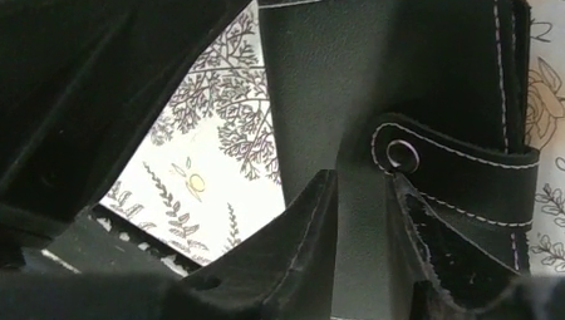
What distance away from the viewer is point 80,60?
0.12 metres

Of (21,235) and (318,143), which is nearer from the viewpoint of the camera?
(21,235)

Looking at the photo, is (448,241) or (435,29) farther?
(435,29)

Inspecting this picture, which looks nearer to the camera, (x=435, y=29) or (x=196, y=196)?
(x=435, y=29)

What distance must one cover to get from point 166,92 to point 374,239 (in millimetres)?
74

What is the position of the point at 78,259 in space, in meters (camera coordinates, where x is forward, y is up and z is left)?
(0.285, -0.047, 0.097)

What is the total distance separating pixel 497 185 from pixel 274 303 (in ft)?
0.28

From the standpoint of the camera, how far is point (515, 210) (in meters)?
0.13

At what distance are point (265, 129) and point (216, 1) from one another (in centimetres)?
6.2

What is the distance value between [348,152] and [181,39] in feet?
0.18

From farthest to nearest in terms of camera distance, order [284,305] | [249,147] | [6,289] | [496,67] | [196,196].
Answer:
[196,196], [249,147], [496,67], [284,305], [6,289]

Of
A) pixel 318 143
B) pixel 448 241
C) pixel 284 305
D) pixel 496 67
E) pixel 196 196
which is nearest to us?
pixel 284 305

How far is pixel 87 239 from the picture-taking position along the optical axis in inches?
10.76

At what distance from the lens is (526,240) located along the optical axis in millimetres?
141

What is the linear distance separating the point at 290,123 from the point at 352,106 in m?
0.02

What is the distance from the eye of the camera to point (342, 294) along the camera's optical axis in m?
0.18

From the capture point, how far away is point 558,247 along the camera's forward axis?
14.7cm

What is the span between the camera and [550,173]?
0.462 feet

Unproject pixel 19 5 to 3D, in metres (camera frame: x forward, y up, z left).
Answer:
(0.107, 0.029, 0.048)

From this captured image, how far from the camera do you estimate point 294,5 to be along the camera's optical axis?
0.15 metres

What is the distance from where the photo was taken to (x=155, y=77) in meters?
0.14

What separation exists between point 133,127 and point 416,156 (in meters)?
0.07

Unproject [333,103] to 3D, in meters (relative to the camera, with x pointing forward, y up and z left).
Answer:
(0.152, 0.016, -0.015)
